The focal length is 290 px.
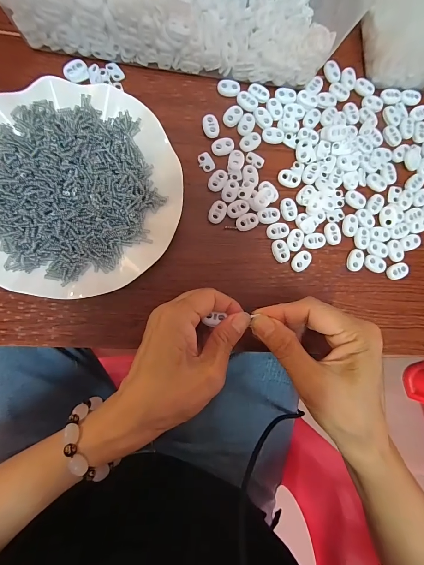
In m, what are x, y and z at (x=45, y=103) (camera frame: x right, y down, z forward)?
(-0.145, -0.156, 0.249)

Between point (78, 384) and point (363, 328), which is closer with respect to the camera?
point (363, 328)

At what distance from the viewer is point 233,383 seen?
405 mm

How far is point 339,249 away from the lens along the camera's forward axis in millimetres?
302

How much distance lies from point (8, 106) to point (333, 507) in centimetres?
51.4

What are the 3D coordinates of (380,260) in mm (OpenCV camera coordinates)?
(170, -22, 300)

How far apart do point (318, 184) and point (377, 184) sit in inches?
2.52

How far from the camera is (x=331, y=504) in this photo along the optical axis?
1.086 ft

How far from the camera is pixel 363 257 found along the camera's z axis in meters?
0.298

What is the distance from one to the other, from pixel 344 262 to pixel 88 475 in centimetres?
28.6

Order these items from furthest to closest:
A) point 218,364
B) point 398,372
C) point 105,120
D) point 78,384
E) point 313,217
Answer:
point 398,372
point 78,384
point 313,217
point 105,120
point 218,364

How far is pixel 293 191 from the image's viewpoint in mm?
298

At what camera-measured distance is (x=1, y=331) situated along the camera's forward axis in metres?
0.249

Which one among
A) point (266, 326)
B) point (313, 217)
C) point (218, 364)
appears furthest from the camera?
point (313, 217)

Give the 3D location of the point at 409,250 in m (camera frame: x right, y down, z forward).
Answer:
(0.203, -0.033, 0.307)

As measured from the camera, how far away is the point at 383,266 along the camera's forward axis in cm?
30.0

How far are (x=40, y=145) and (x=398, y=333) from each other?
38.5 centimetres

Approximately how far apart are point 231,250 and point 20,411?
1.012ft

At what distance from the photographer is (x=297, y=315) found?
0.726 ft

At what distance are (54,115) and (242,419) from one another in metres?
0.400

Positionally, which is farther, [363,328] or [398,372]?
[398,372]

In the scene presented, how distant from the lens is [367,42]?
31.3 cm

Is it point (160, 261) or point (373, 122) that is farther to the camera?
point (373, 122)
